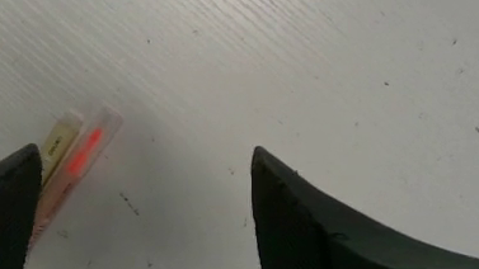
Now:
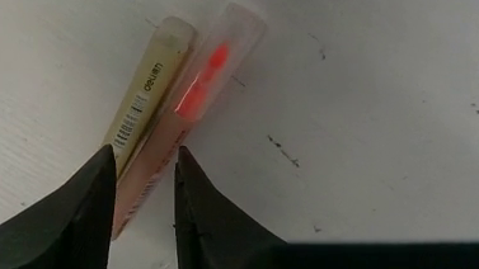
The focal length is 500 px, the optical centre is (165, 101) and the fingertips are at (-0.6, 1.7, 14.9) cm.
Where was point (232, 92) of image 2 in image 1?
[101, 163]
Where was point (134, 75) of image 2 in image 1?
[43, 143]
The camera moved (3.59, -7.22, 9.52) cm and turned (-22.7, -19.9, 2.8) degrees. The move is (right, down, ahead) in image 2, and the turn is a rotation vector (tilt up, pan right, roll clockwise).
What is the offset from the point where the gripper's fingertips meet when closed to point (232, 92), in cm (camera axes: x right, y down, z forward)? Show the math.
In image 1: (101, 163)
Lens distortion: small
Without the rotation = (101, 163) rotated by (22.7, 19.9, -2.8) degrees = (278, -43)
Shift in y = -43 - 92 = -135 px
Pixels from centre = -43 - 101 = -144 px
Depth = (focal length · move down - pixels from centre · move ahead) / shift = (500 · (-7.22) - (-144) · 9.52) / (-135) = (-3610 - (-1370.88)) / (-135) = -2239.12 / (-135) = 16.6 cm
Right of the camera = (x - centre x) · depth / focal length = (232 - 165) · 16.6 / 500 = 2.2 cm
Down from the camera = (y - centre y) · depth / focal length = (92 - 101) · 16.6 / 500 = -0.3 cm
From the fingertips = (right, down, depth) - fingertips = (2.2, -0.3, 16.6) - (-0.6, 1.7, 14.9) = (2.8, -2.0, 1.7) cm
If I closed now, would that point be between the fingertips? no
